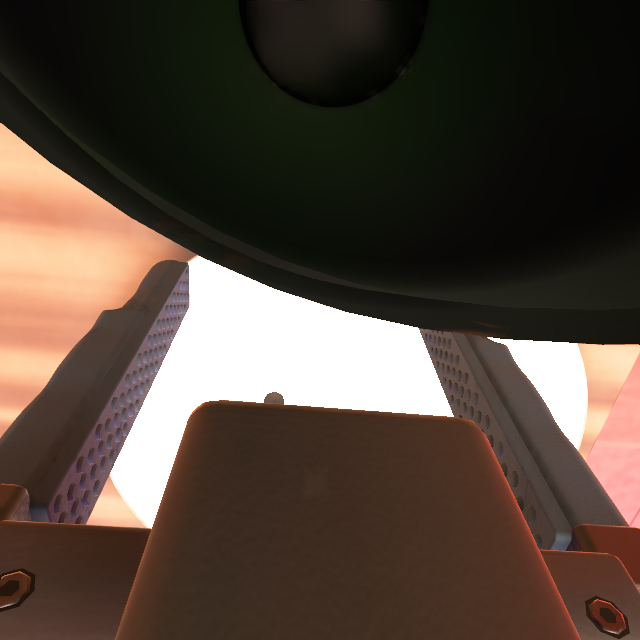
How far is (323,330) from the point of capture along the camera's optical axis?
0.24 m

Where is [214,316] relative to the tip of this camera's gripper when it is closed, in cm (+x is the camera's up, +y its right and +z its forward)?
(-0.7, -4.5, 5.8)

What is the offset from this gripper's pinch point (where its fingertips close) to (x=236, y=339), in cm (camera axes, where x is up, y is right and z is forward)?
(-1.8, -3.7, 7.1)

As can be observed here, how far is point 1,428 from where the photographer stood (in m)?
0.28

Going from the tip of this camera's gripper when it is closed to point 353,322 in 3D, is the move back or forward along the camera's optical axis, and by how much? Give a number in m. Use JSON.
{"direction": "forward", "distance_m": 0.073}

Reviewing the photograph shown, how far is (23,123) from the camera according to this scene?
27mm

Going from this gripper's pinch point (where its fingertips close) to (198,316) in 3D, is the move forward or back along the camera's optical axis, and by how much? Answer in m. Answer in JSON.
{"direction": "forward", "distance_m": 0.057}

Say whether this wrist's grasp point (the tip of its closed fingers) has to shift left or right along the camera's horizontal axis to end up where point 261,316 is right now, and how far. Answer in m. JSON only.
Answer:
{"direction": "left", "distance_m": 0.024}

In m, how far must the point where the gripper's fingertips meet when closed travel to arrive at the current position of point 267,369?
0.10

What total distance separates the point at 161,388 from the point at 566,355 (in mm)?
202

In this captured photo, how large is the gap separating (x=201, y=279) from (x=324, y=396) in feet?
0.31

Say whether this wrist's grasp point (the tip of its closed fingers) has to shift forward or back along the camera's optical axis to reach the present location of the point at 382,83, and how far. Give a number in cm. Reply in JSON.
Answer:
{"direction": "forward", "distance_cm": 2.4}

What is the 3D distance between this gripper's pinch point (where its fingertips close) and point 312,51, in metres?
0.10

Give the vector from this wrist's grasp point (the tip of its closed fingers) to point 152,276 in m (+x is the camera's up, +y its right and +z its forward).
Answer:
(0.005, -0.047, -0.021)

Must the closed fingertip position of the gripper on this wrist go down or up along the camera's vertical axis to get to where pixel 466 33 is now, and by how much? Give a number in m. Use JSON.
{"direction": "up", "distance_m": 0.068}

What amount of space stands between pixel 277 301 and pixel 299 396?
0.06 metres

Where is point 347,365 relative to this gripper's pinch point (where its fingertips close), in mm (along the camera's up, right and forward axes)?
(-32, 19, 85)

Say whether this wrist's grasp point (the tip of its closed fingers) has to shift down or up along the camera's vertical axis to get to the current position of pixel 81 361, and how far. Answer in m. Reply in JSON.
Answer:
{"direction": "down", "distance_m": 0.018}

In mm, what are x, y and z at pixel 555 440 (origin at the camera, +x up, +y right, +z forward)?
(-25, 48, 100)

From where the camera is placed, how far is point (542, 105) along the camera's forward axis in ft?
0.24
